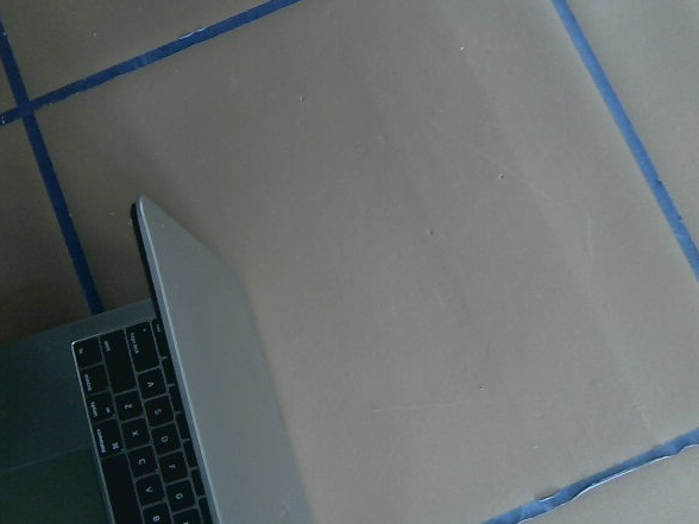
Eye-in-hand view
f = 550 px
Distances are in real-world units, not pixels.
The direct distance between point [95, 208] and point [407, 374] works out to 9.9 in.
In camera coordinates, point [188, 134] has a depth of 15.9 in.
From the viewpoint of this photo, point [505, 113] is 15.7 in away.
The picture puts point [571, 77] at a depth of 15.8 in.
